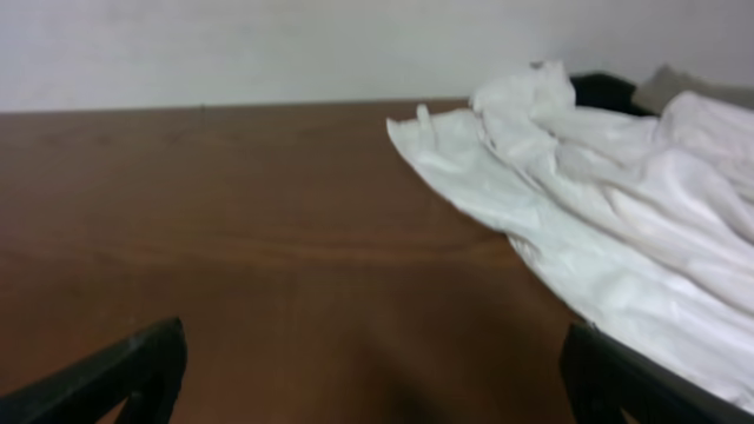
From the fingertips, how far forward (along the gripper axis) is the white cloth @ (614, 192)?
204 millimetres
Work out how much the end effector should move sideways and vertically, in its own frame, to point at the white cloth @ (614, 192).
186 millimetres right and 39 millimetres down
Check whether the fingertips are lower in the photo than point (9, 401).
no
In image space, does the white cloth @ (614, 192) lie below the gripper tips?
no
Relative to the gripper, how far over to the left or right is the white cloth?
186 millimetres right
